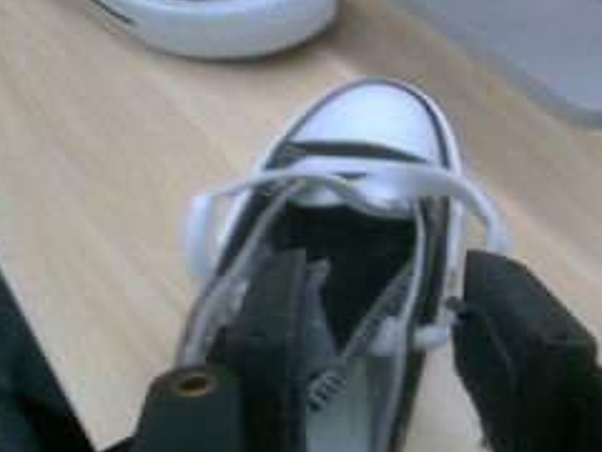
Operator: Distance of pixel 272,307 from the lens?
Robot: 82mm
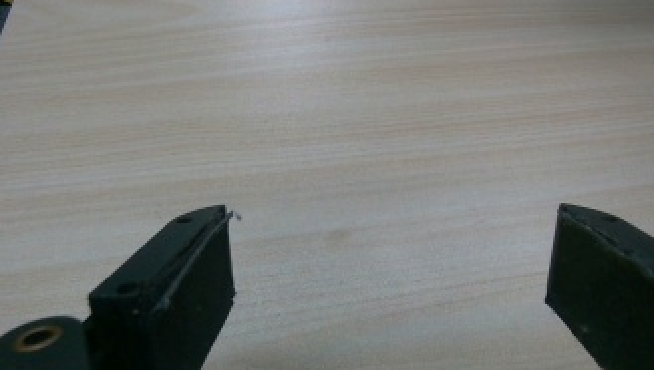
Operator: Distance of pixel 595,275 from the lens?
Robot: 78mm
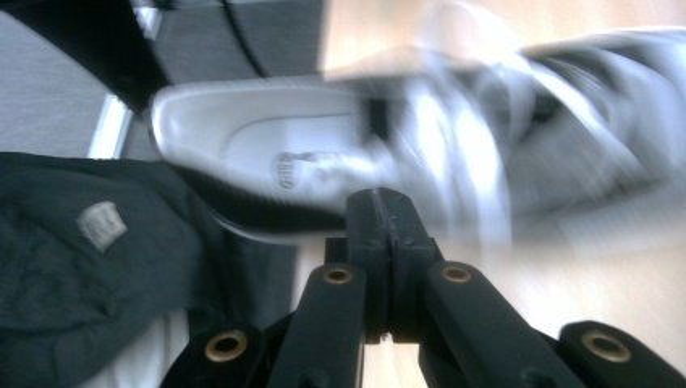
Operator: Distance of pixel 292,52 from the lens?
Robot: 1043mm
